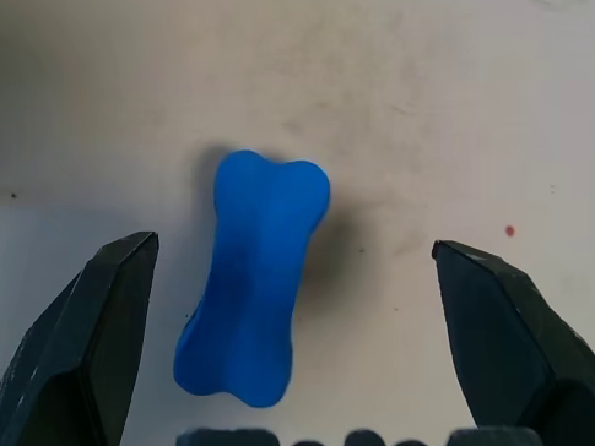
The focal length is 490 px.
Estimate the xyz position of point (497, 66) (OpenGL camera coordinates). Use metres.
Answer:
(0.061, 0.048, -0.151)

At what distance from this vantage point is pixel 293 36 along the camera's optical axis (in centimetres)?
14.5

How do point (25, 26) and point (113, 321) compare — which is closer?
point (113, 321)

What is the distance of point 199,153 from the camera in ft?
0.469

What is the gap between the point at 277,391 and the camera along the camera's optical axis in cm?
12.5

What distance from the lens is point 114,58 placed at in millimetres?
139

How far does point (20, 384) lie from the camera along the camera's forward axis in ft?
0.212

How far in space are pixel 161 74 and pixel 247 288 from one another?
70 mm

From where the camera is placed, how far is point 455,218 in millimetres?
147

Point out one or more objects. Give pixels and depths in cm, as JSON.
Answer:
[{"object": "eraser", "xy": [250, 292], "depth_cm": 12.4}]

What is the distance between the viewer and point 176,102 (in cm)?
14.3

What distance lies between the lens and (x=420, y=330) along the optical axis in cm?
14.3

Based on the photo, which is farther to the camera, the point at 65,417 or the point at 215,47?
the point at 215,47

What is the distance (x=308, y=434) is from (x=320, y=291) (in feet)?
0.135

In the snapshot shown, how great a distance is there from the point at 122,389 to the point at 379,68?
11.4 centimetres

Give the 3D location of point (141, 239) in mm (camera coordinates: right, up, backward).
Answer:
(-36, -4, -108)

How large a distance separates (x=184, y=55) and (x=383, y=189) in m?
0.072
